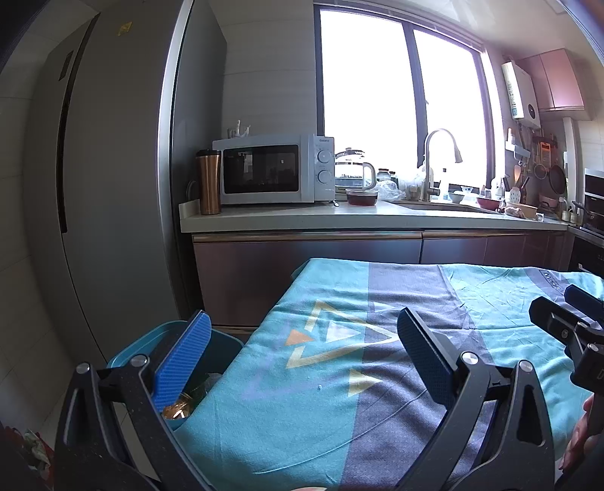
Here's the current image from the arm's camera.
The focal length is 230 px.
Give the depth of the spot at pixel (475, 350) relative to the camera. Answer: I'd estimate 20.6 centimeters.
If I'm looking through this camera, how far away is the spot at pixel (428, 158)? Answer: It's about 109.0 centimeters away.
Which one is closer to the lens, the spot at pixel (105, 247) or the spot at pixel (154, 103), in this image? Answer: That's the spot at pixel (154, 103).
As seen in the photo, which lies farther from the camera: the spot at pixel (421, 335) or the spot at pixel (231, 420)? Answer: The spot at pixel (231, 420) sits farther back.
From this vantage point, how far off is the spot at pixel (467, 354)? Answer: That's 6.2 centimeters.
